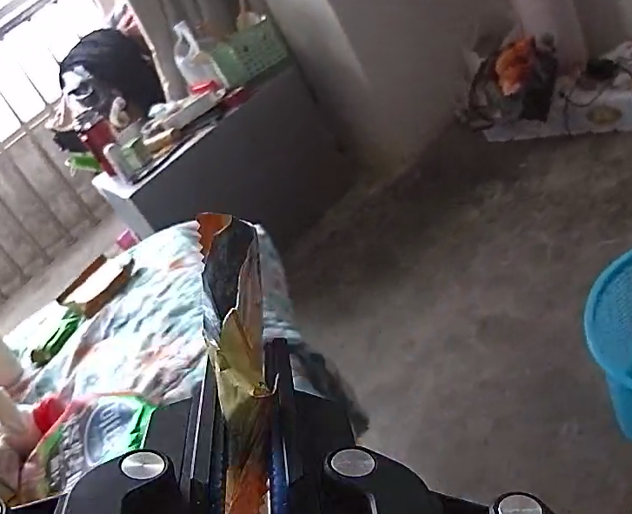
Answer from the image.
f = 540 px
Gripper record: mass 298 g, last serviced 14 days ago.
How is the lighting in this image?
Dim indoors, with a bright window.
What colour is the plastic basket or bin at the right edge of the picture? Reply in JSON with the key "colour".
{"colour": "blue"}
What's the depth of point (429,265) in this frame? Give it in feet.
3.8
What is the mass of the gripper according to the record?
The gripper's mass is 298 g.
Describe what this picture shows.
A gripper holds an open, crumpled wrapper in a cluttered room with a patterned cloth surface, a grey cabinet covered in items and a bare floor.
